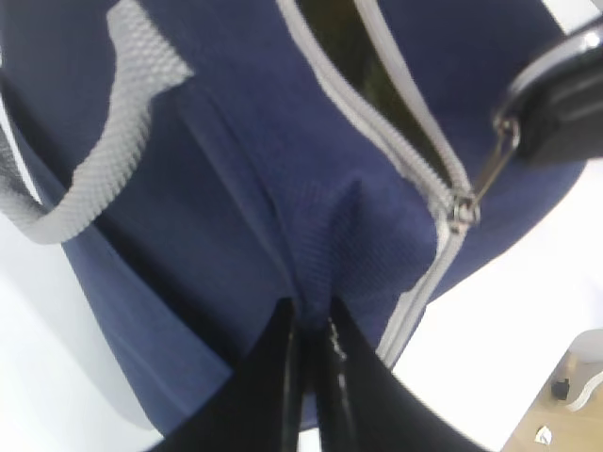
**Question:** Figure out the depth difference between the point at (82,436) and the closer point at (299,321)
**Answer:** 13.3 centimetres

**Question:** Tell me how far into the scene the point at (532,328) sits, measured from the camera.
**Answer:** 37.4 centimetres

**Question:** depth of the point at (213,414)
**Answer:** 6.9 centimetres

